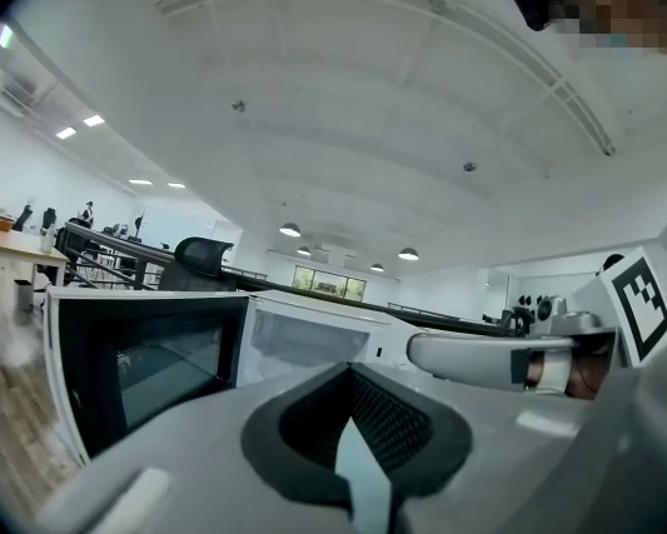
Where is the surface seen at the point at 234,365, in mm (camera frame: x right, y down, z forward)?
(-221, 217, 368)

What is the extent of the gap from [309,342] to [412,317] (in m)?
0.570

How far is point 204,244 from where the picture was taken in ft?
2.409

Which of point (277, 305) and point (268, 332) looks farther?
point (268, 332)

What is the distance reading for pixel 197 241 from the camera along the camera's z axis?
746mm

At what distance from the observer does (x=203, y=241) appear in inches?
29.26

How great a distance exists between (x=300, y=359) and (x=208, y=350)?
1.146 ft

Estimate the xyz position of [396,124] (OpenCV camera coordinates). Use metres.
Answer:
(0.826, -1.965, 2.142)

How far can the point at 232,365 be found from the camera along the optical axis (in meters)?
0.360

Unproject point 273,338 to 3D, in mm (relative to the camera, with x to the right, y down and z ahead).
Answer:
(-215, 252, 634)

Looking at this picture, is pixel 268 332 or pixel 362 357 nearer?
pixel 362 357

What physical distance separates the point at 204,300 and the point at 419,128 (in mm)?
2981

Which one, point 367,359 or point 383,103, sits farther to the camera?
point 383,103

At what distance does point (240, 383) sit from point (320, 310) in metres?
0.258

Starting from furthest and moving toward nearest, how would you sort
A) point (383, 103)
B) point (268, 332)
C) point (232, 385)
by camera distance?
1. point (383, 103)
2. point (268, 332)
3. point (232, 385)

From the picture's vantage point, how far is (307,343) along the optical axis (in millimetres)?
648

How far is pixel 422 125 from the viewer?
2.030 m

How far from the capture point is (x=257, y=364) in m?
0.466

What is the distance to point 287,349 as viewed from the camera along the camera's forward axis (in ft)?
2.081

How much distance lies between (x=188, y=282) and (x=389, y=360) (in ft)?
2.778

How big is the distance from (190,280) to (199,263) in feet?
0.328

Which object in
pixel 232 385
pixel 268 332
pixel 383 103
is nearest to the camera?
pixel 232 385

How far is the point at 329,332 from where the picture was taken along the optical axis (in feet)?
2.147
